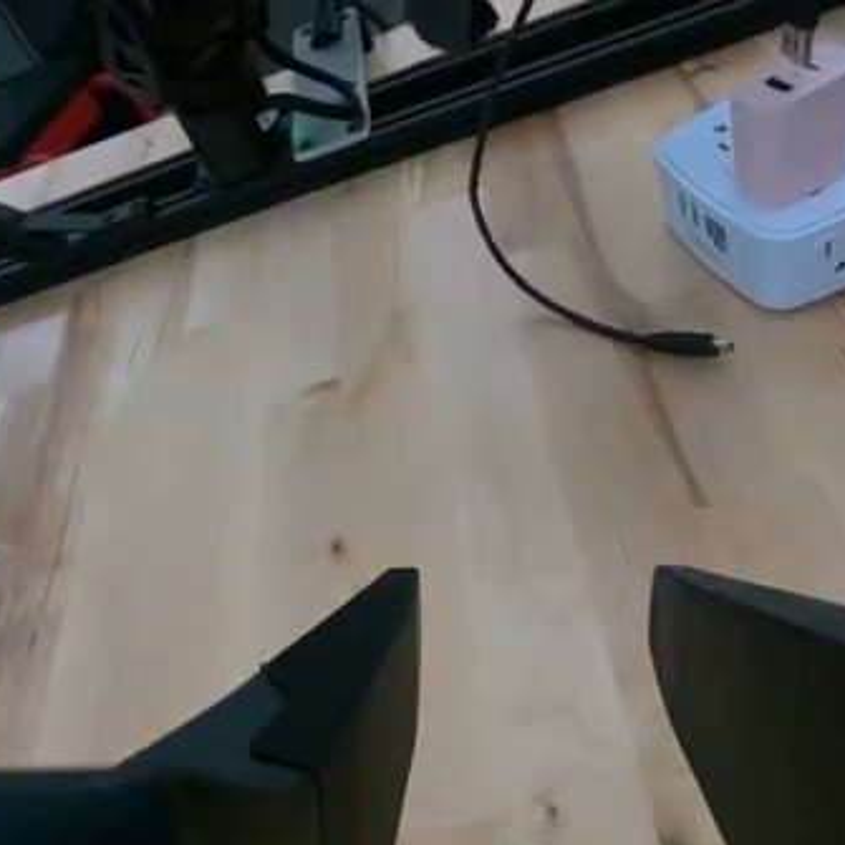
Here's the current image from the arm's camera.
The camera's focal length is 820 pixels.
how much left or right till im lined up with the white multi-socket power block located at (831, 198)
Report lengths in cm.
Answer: 13.2 cm right
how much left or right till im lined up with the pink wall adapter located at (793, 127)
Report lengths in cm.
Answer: 11.1 cm right
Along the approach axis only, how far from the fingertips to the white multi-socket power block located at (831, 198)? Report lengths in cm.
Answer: about 22.8 cm
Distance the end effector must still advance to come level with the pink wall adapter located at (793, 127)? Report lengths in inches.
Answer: about 8.7 in
